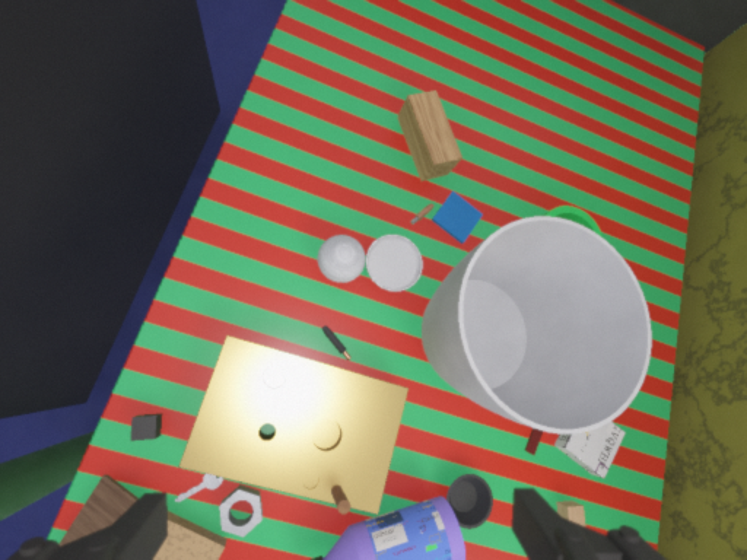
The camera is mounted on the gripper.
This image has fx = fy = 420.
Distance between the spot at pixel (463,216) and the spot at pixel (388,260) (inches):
4.8
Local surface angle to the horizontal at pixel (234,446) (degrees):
0
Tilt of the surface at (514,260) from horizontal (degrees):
80
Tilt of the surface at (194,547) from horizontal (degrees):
0
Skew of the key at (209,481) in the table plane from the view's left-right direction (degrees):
19
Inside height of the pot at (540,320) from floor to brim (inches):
6.4
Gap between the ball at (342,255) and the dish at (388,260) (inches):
0.3
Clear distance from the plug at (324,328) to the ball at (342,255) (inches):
2.0
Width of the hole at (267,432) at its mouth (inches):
0.7
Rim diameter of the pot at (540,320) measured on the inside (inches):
7.4
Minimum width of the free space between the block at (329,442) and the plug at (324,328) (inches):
0.5
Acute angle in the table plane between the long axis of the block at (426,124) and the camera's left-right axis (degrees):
70
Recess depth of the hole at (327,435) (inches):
0.7
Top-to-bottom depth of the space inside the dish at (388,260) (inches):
0.4
